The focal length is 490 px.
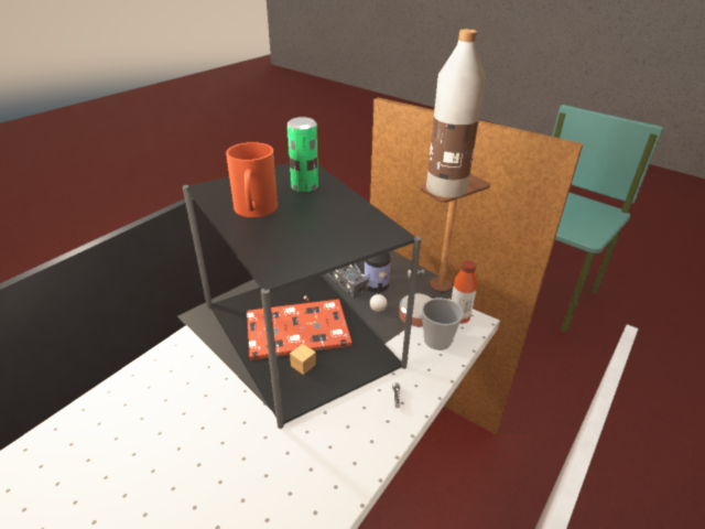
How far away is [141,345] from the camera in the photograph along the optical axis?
1.309 metres

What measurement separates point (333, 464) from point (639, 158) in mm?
1929

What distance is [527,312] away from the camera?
145.9 cm

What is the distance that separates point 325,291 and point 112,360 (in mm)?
573

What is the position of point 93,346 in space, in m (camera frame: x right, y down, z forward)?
(-0.625, 0.198, 1.186)

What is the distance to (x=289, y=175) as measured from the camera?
40.31 inches

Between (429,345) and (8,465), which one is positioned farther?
(429,345)

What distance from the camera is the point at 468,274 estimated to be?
105.5 centimetres

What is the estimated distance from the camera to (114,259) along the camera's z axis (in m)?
1.149

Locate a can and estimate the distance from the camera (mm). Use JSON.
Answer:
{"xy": [303, 154], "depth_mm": 912}

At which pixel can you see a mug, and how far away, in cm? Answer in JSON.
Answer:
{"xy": [252, 179], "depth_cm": 83.9}

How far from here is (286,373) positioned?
0.983 m

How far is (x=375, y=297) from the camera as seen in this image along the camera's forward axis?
3.725 ft

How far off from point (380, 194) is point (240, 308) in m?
0.646

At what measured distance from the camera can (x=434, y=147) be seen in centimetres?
99.0

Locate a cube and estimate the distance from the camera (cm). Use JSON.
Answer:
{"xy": [303, 358], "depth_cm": 96.7}

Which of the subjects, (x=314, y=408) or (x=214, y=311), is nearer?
(x=314, y=408)

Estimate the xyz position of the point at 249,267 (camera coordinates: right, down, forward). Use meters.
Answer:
(-0.158, 0.004, 0.757)

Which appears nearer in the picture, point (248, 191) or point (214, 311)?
point (248, 191)

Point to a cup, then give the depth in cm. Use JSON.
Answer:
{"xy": [441, 314], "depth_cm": 107.6}

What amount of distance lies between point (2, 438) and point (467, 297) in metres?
1.063
